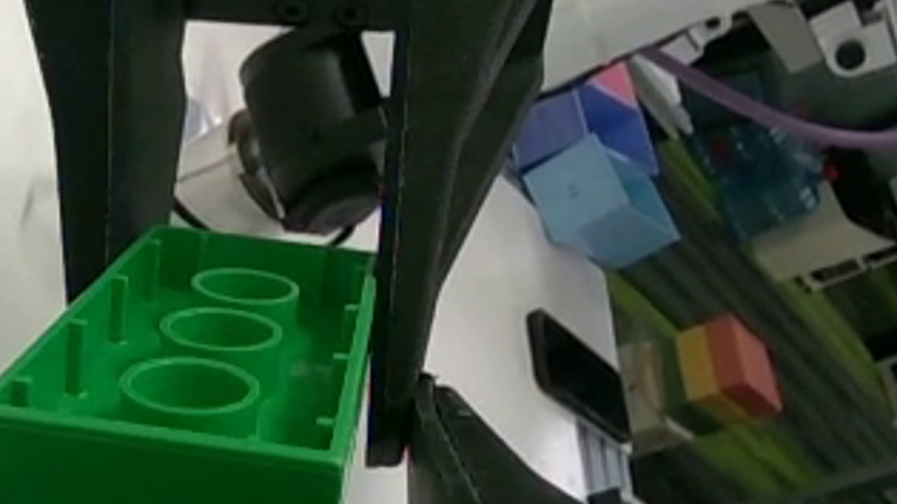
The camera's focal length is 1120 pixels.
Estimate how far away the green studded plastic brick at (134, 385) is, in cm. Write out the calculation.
Physical size: about 3.1 cm
Edge pixels: (13, 366), (356, 421)
Apparent size = sqrt((356 - 13)^2 + (421 - 366)^2) = 347 px
Depth = focal length * physical size / apparent size = 1120 * 3.1 / 347 = 10.0 cm
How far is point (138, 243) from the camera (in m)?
0.138
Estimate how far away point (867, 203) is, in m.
4.689
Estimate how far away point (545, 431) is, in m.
0.863
